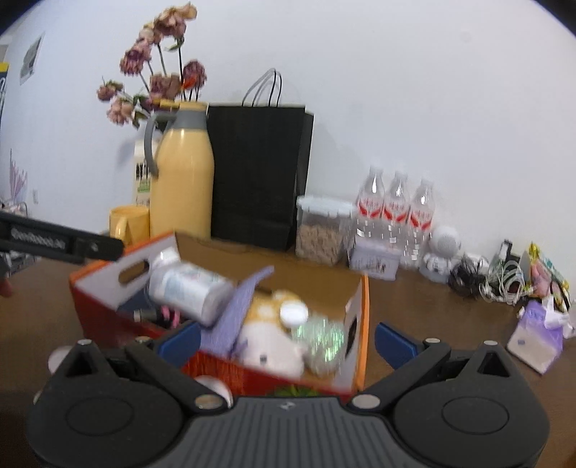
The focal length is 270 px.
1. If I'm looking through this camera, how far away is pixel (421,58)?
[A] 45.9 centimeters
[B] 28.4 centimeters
[A]
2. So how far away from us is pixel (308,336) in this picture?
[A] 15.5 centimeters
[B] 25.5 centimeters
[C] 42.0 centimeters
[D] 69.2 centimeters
[B]
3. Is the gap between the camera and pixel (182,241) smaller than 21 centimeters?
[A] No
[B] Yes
[A]
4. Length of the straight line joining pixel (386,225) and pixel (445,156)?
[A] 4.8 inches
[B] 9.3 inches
[B]
